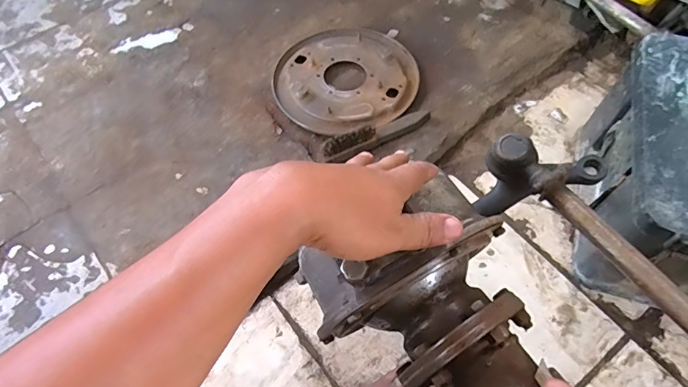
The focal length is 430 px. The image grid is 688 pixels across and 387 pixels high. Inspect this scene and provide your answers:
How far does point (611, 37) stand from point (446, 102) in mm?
413

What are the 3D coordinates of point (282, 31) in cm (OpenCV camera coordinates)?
(-13.8, -36.0, 96.6)

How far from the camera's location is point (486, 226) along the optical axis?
34.8 centimetres

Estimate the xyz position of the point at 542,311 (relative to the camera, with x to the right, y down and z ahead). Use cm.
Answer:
(31.3, 18.7, 68.5)

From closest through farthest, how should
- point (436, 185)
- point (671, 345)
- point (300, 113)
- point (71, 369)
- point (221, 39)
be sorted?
point (71, 369), point (436, 185), point (671, 345), point (300, 113), point (221, 39)

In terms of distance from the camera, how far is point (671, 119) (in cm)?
59.4

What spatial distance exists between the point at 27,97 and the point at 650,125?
1.10 m

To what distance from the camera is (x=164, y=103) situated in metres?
0.89

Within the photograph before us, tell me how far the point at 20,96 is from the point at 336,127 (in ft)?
2.12

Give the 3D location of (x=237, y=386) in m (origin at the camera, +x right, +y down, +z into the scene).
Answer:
(-0.156, 0.282, 0.633)

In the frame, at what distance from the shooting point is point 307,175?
0.24 metres

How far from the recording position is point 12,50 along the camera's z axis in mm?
931

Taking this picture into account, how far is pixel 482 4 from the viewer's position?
0.99 metres

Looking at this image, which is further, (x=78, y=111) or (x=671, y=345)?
(x=78, y=111)

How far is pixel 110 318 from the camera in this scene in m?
0.20

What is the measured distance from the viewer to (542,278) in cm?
71.0

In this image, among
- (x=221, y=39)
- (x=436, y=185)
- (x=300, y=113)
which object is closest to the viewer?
(x=436, y=185)

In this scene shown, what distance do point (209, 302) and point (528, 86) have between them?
0.86 metres

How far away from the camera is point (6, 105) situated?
34.21 inches

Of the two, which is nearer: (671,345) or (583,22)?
(671,345)

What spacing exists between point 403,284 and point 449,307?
53 millimetres

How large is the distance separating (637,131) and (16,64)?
116.2 cm

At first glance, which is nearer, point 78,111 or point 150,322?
point 150,322
